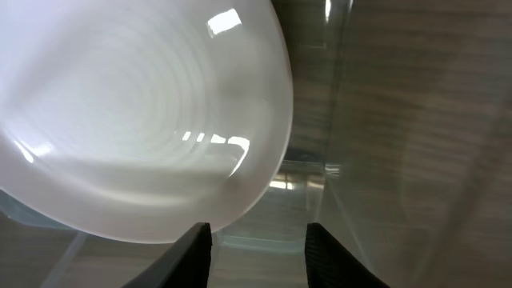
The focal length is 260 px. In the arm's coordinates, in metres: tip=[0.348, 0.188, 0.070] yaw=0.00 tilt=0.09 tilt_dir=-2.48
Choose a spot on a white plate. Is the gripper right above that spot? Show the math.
White plate: at (146, 99)
Spot straight below the gripper: (262, 148)
Error right in the image ~ -0.065 m
Error up in the image ~ 0.029 m
Image right, in the arm's axes = (cos(yaw), sin(yaw)) = (cos(0.00), sin(0.00)) = (1.000, 0.000)
Image up, in the arm's axes = (-sin(yaw), cos(yaw)) = (0.000, 1.000)
Move = error right * image right + error up * image up = -0.065 * (1.000, 0.000) + 0.029 * (0.000, 1.000) = (-0.065, 0.029) m
Target = tip + move = (0.348, 0.188) + (-0.065, 0.029) = (0.283, 0.217) m
Length of the move = sqrt((-0.065)**2 + 0.029**2) = 0.071 m
Lined up (within 0.02 m)? 0.071 >= 0.02, so no
